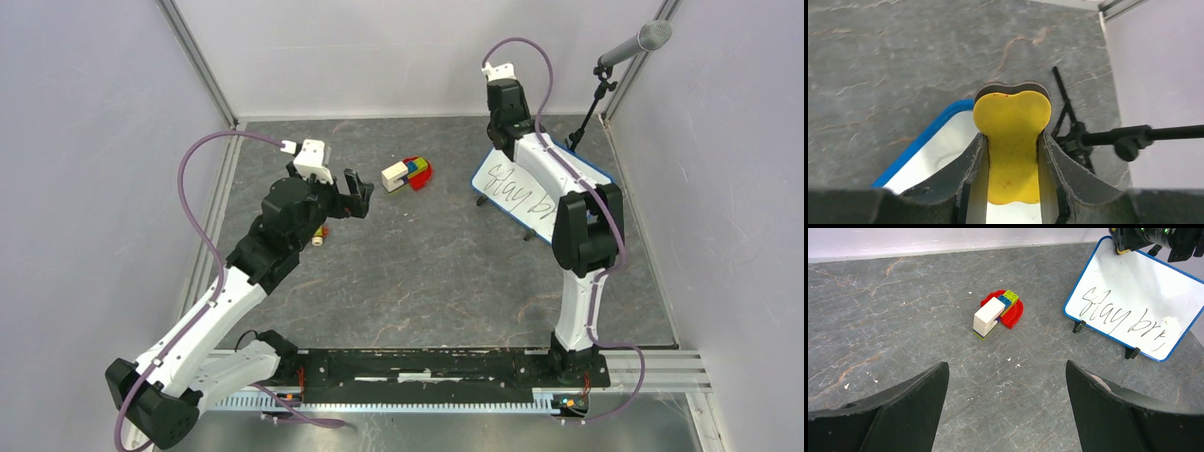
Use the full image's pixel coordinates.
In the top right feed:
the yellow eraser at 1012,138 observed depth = 0.135 m
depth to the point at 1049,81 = 0.400 m
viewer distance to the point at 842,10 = 0.289 m
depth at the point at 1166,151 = 0.441 m
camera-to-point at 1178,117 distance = 0.420 m
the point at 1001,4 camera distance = 0.382 m
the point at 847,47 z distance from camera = 0.286 m
